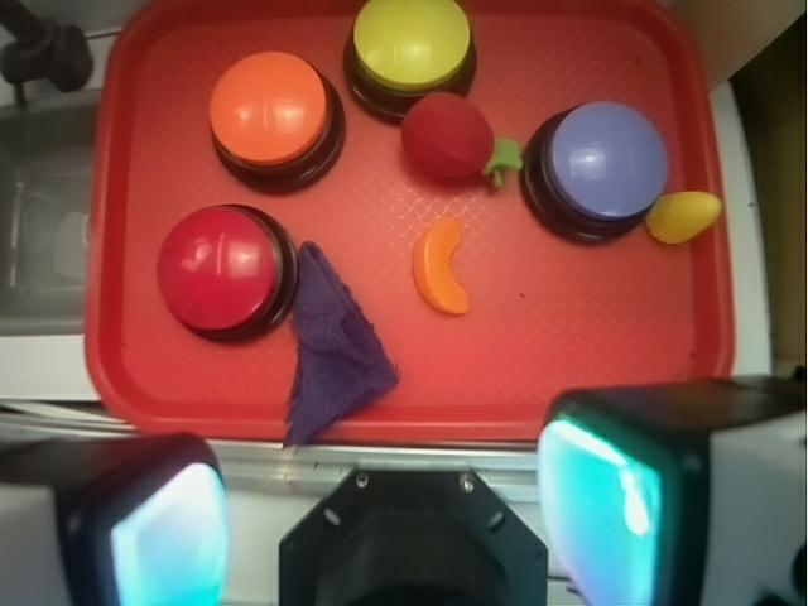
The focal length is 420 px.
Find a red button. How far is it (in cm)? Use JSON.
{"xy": [220, 264], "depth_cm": 23.1}
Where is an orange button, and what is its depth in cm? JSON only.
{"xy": [268, 101], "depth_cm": 23.7}
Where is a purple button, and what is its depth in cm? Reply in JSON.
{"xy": [607, 150], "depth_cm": 23.1}
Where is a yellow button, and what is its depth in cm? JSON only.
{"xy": [410, 43], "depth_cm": 23.8}
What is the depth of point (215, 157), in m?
0.269
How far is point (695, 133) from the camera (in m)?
0.262
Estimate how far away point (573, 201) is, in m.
0.236
